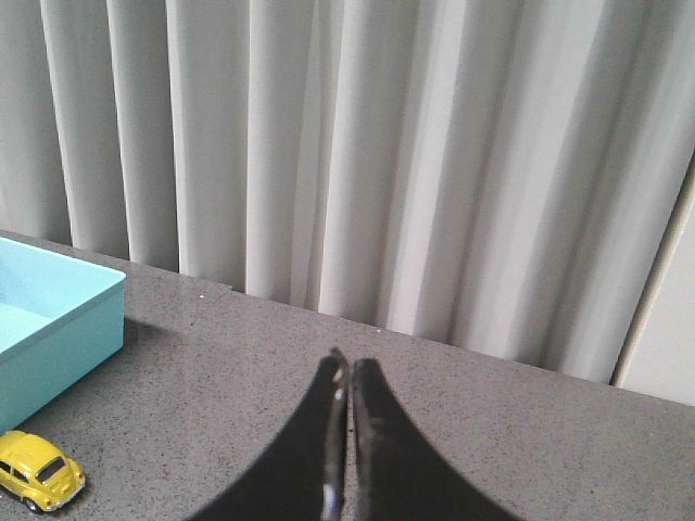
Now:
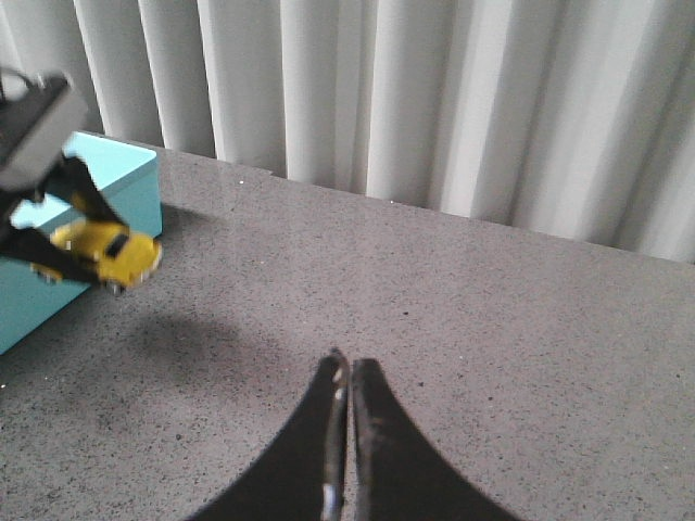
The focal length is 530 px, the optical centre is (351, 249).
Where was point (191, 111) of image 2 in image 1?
[159, 229]
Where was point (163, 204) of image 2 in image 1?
[125, 319]
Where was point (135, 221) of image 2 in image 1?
[99, 339]
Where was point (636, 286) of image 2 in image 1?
[557, 404]
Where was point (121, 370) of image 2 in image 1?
hidden
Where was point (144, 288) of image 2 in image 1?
[102, 404]
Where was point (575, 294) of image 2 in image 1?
[503, 412]
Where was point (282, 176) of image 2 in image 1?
[241, 291]
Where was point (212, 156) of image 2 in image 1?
[175, 271]
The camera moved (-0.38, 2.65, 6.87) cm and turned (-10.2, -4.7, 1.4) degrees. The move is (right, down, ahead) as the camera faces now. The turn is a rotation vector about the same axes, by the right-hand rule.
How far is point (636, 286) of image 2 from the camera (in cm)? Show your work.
Same point in image 1: (557, 404)
Lens distortion: small
Corrected for the turn = (557, 404) rotated by (10.2, 4.7, -1.4) degrees = (603, 304)
Parallax in x = 603 - 636 = -33 px
Pixels from centre = 603 - 351 = 252 px
Depth = (focal length * move right - pixels from centre * move ahead) / parallax = (530 * (-0.38) - 252 * 6.87) / (-33) = (-201.4 - 1731.24) / (-33) = -1932.64 / (-33) = 58.6 cm
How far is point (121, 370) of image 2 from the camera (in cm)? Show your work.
Same point in image 1: hidden, so can't triangulate
Depth ~ 47.3 cm
